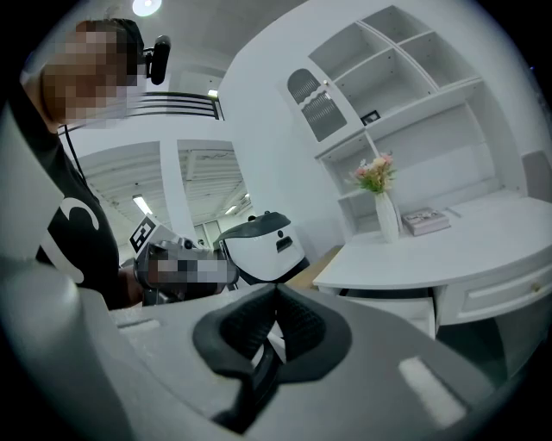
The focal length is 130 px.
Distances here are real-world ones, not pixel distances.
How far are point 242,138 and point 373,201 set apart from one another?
1751 millimetres

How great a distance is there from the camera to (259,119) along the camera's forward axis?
1313 mm

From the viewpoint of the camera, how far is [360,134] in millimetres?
497

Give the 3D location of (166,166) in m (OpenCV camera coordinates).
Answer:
(-1.282, -0.631, 1.188)

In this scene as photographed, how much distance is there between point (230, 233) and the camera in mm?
893

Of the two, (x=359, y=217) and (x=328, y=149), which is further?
(x=359, y=217)

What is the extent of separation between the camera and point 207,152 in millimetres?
2181

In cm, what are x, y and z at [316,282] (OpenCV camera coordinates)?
(15.0, 22.6, 44.0)

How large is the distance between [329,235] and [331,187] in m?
0.50

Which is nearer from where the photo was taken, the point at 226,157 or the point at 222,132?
the point at 222,132

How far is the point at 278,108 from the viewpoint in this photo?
109.1 centimetres

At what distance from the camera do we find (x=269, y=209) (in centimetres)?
153.8

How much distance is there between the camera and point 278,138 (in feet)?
3.92

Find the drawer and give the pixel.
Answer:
[404,301]

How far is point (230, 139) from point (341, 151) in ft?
6.13

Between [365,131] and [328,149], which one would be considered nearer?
[365,131]

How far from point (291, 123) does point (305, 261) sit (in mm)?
1252

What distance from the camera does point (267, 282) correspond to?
30.83 inches
